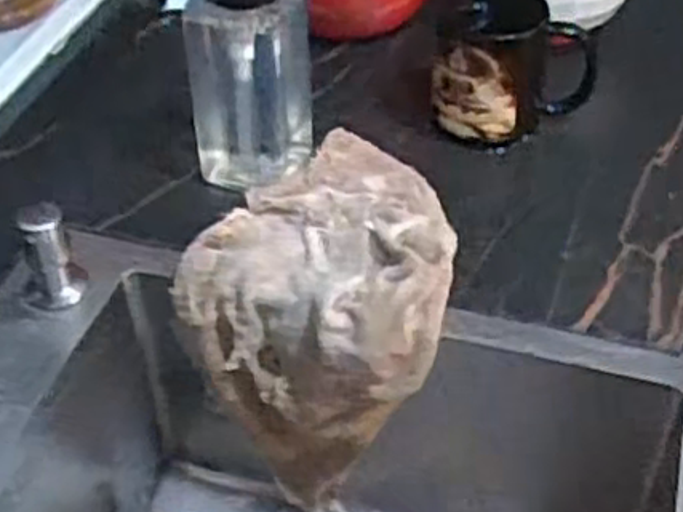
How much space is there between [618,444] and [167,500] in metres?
0.334

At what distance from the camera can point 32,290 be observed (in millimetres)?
667

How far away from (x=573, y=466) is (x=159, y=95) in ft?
1.430

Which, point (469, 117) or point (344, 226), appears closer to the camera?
point (344, 226)

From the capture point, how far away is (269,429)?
726 mm

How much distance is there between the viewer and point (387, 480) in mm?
772

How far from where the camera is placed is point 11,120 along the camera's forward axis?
0.728 meters

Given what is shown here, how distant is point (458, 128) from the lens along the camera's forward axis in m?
0.770

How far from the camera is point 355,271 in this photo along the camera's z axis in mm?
659

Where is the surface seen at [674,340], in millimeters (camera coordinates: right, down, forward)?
(203, 51, 633)

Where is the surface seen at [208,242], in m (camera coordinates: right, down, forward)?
(-0.087, -0.009, 0.683)

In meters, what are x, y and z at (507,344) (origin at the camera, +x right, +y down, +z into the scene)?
(0.102, 0.054, 0.635)

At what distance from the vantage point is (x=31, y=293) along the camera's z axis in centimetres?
66.7

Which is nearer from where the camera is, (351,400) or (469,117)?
(351,400)

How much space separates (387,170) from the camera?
730mm

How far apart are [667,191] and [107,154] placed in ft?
1.332

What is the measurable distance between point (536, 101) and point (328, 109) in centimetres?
16.7

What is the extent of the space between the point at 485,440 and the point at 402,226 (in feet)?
0.619

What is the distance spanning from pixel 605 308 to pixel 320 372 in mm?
184

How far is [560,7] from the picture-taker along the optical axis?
80.6 cm
